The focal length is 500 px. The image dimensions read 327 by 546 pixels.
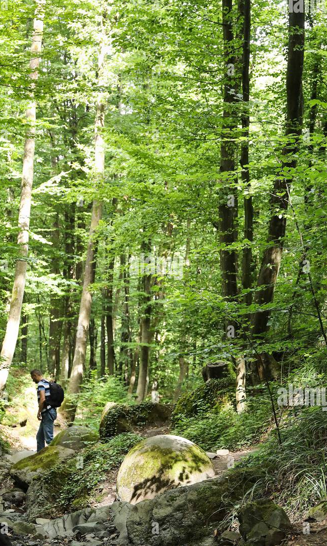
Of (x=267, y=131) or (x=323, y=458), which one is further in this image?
(x=267, y=131)

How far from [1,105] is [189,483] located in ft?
24.8

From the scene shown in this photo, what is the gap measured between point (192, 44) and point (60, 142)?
45.4ft

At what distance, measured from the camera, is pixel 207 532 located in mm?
5136

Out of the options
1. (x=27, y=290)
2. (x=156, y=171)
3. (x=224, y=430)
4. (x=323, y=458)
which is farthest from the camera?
(x=27, y=290)

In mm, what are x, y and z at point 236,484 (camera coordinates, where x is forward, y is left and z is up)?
(5505, -816, -2358)

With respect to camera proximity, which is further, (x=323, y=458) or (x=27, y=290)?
(x=27, y=290)

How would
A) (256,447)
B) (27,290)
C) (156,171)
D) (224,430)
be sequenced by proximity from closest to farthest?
(256,447), (224,430), (156,171), (27,290)

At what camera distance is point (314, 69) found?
12.0 meters

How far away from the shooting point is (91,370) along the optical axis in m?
18.3

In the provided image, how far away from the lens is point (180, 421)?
33.2 feet

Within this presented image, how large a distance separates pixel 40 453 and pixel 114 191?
20.8 feet

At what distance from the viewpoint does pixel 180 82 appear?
1529cm

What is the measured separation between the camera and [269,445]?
589 cm

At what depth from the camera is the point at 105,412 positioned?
1174cm

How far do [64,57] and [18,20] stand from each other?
557 inches

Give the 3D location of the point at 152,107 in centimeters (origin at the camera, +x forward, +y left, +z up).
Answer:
(973, 22, 319)

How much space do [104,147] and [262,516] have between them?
45.4 feet

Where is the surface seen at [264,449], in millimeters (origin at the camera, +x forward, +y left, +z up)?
(5938, -1214, -2113)

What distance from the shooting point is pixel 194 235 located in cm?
1495

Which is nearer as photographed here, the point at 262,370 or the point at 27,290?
the point at 262,370

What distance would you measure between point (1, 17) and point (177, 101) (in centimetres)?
344

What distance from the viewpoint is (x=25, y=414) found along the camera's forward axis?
15.2 m
